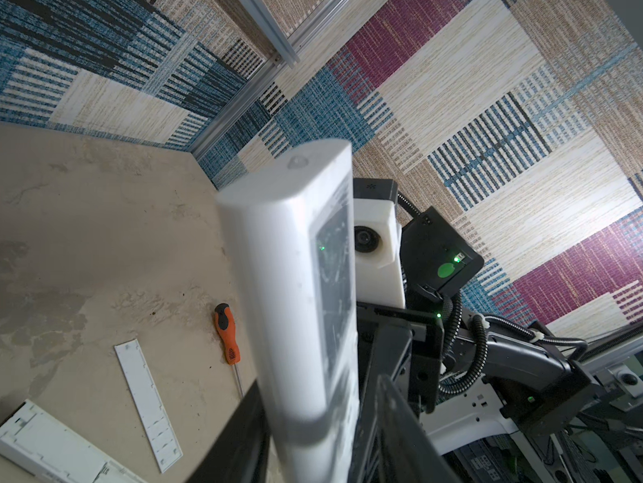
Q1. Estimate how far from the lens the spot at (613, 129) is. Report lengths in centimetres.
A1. 58.4 cm

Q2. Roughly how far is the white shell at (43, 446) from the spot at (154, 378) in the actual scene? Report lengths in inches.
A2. 5.1 in

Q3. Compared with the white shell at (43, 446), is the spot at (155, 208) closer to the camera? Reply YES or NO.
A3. NO

